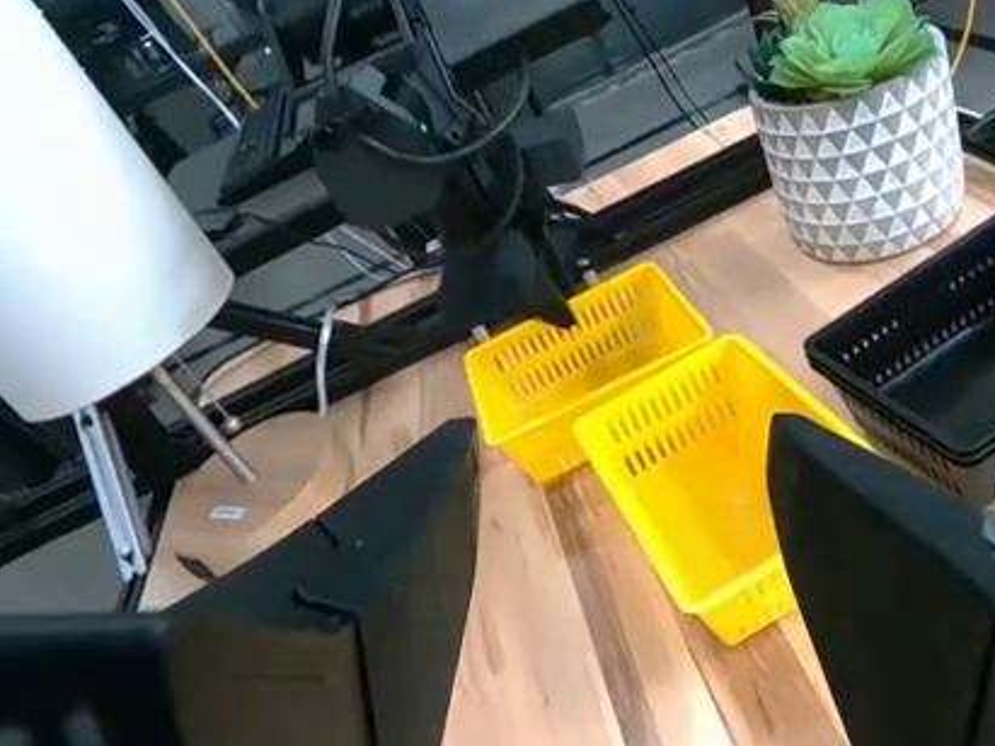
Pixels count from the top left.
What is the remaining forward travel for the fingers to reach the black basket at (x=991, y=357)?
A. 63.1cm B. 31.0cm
B. 31.0cm
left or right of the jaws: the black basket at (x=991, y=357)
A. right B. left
A. right
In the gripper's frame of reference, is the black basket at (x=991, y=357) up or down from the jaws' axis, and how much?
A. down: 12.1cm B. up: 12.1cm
A. down: 12.1cm
